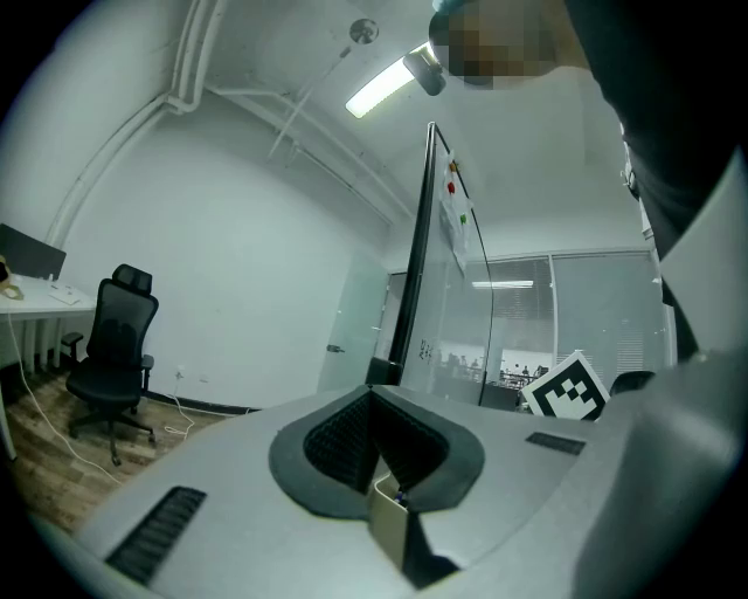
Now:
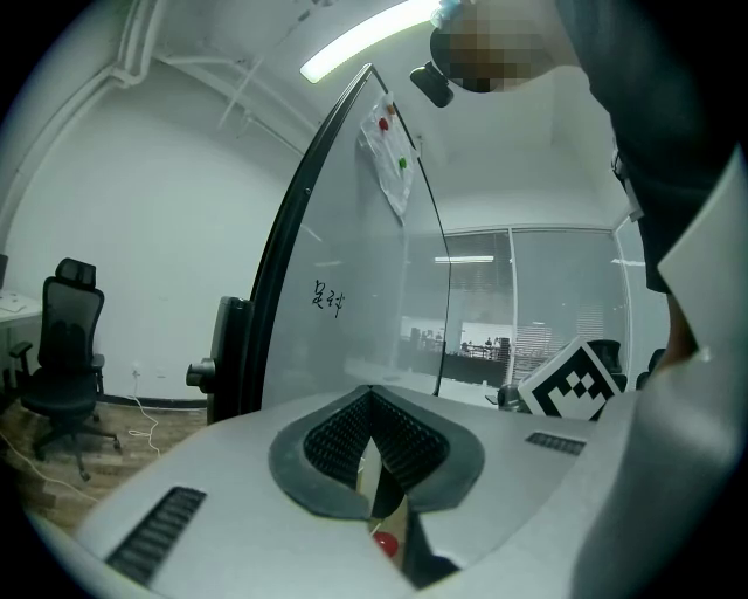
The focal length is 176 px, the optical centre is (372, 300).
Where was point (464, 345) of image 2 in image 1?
[501, 374]
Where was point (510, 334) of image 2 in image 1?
[549, 362]
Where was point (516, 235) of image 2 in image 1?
[556, 261]
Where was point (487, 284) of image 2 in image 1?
[528, 311]
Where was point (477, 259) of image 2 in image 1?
[517, 284]
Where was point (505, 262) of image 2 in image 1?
[545, 287]
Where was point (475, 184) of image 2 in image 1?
[512, 208]
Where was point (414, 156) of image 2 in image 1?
[467, 204]
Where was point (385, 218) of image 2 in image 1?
[454, 275]
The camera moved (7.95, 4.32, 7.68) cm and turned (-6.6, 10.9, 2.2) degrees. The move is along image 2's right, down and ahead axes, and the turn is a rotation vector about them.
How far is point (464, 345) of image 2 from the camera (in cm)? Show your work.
Match in image 1: (501, 374)
Lens distortion: too large to triangulate
Estimated depth ≈ 159.5 cm
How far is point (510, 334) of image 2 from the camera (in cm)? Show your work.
Match in image 1: (549, 362)
Lens distortion: too large to triangulate
Estimated depth ≈ 138.9 cm
